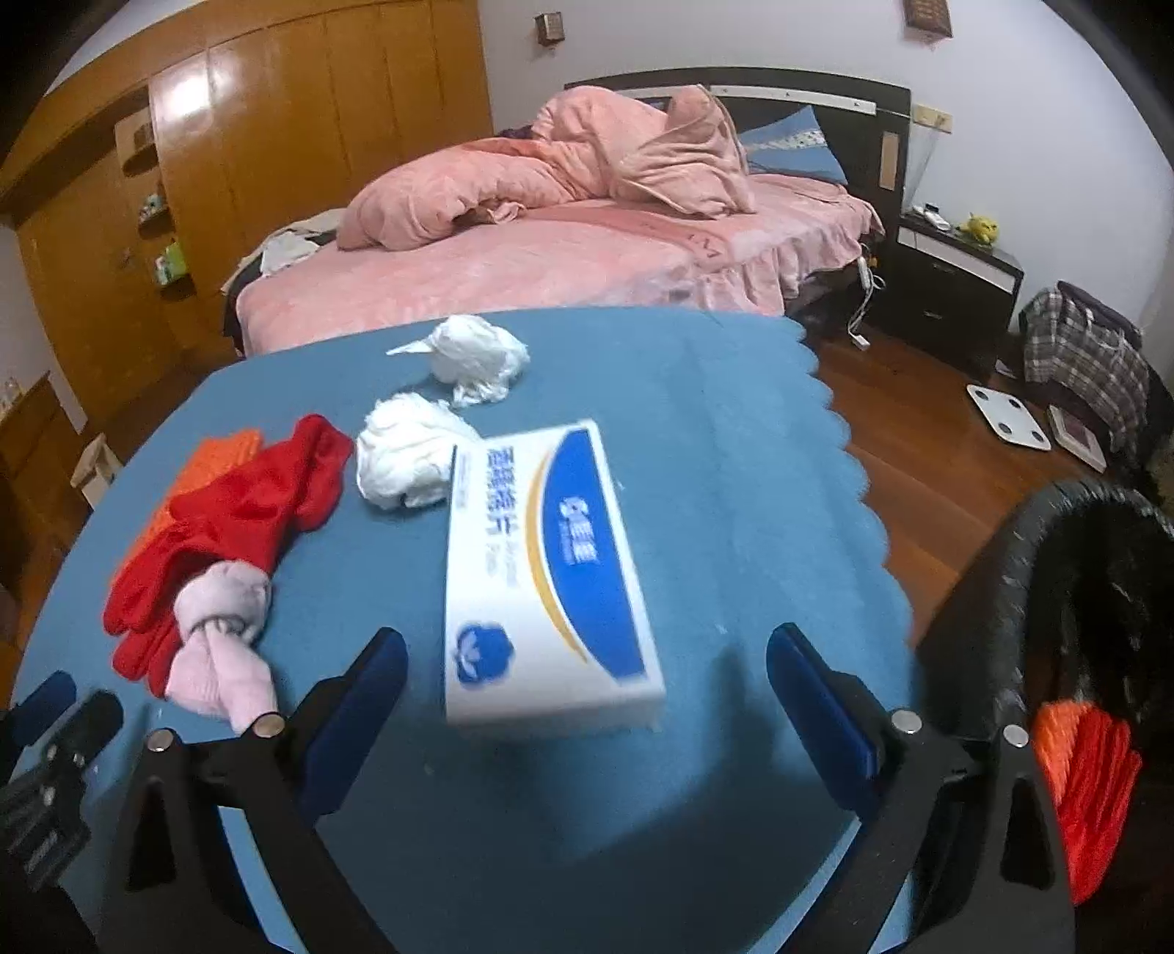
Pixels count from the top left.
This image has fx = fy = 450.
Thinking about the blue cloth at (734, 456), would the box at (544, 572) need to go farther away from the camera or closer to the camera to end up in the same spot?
Farther.
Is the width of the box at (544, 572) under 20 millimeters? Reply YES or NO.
NO.
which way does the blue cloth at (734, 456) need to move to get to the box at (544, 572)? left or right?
Left.
